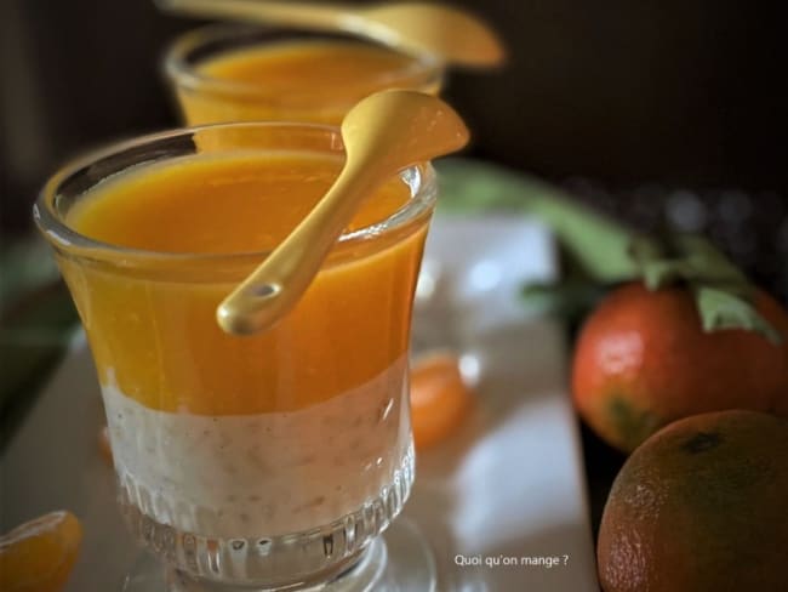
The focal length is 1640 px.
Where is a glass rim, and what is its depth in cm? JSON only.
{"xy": [142, 256], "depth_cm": 29.1}
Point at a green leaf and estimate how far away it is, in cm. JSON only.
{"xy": [606, 246], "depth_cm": 46.3}
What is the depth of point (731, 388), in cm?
35.1
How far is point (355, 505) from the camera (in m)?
0.32
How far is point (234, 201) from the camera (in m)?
0.32
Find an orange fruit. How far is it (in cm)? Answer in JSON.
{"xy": [437, 398], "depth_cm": 38.0}
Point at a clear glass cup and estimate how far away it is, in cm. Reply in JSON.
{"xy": [273, 87], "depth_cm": 42.0}
